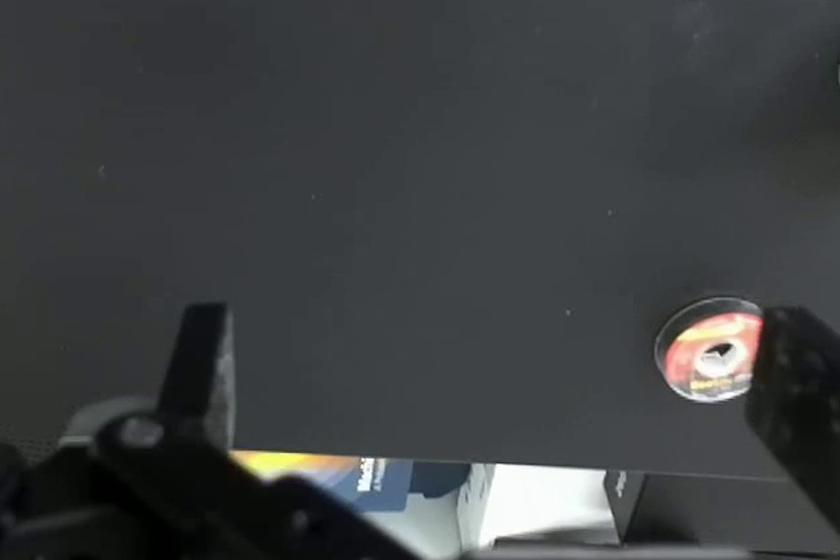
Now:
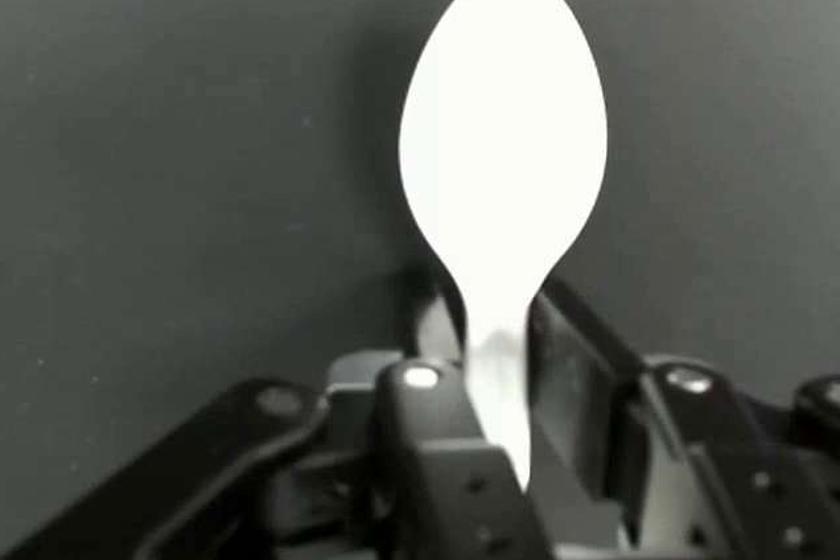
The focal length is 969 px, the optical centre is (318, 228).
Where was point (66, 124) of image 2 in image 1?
out of view
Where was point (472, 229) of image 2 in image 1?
out of view
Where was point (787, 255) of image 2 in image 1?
out of view
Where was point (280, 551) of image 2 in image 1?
on the gripper
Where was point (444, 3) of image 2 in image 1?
out of view
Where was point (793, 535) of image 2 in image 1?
on the gripper
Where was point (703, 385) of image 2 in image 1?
on the gripper
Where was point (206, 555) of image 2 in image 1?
on the gripper
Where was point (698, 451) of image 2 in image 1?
on the gripper
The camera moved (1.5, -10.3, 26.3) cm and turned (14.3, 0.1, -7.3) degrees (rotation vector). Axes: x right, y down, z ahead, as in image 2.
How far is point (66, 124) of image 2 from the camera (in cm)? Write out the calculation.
Same point in image 1: out of view, so can't triangulate
Depth by eye ≈ 16.6 cm
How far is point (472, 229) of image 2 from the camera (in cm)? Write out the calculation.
Same point in image 1: out of view, so can't triangulate
Depth by eye ≈ 15.9 cm
